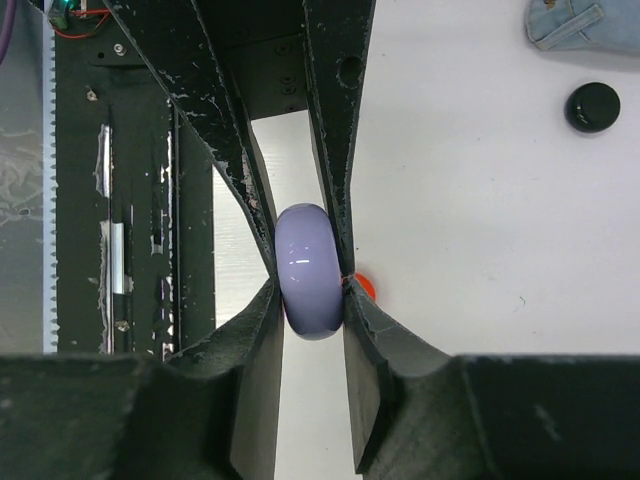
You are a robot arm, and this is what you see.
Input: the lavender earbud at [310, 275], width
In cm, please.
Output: 2.0 cm.
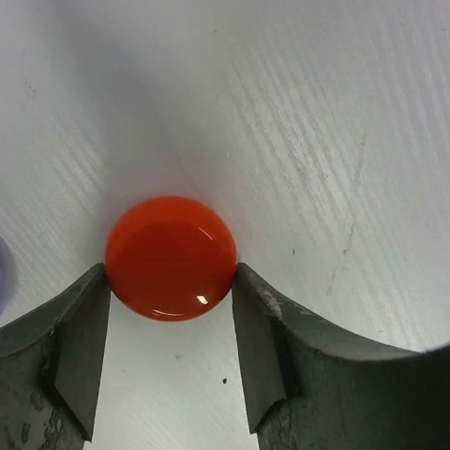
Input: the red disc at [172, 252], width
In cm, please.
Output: 4.7 cm.
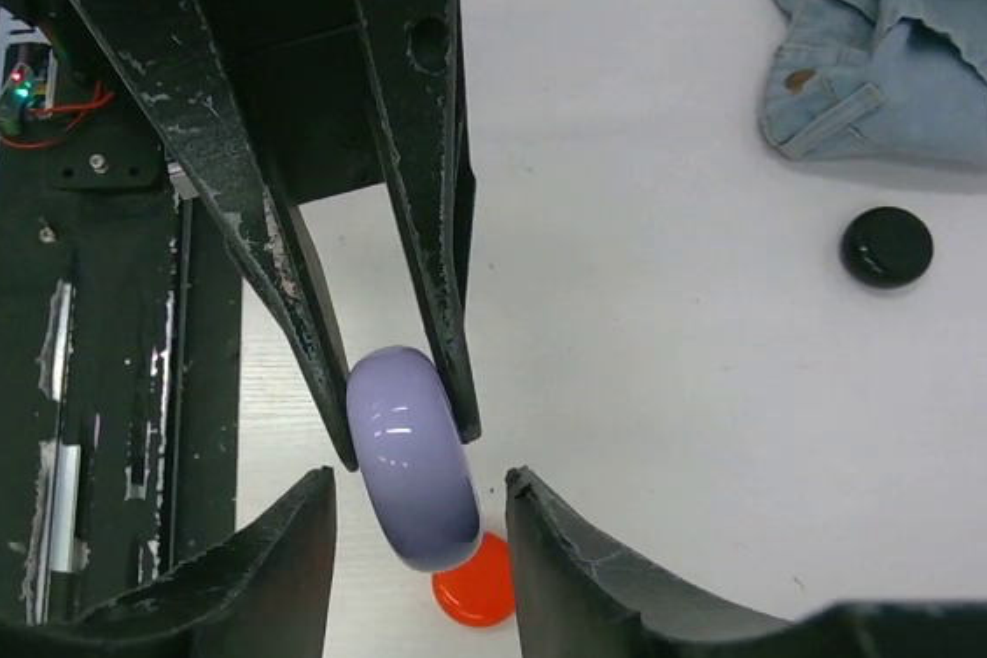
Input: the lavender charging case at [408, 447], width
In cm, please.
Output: 2.0 cm.
